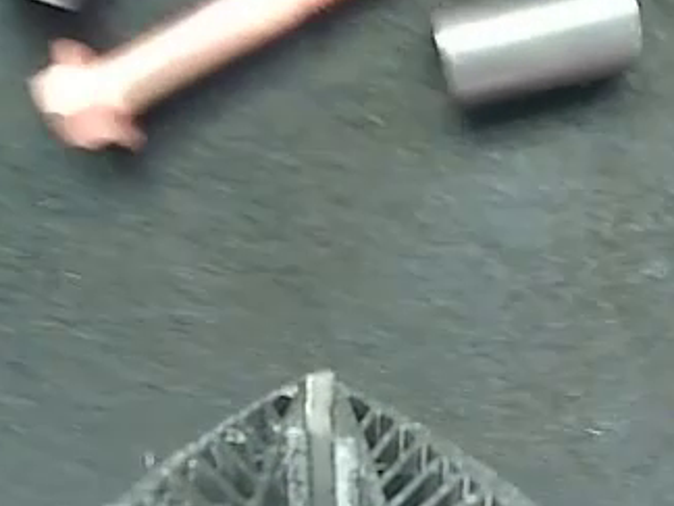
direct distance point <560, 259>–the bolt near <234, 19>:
7.7 cm.
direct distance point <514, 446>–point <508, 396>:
1.1 cm.
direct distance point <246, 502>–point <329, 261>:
8.6 cm.
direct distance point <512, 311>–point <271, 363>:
5.0 cm.
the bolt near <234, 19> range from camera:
18.0 cm.
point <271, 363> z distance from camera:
19.3 cm.
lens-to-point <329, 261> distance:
18.7 cm.
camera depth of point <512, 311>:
18.6 cm.
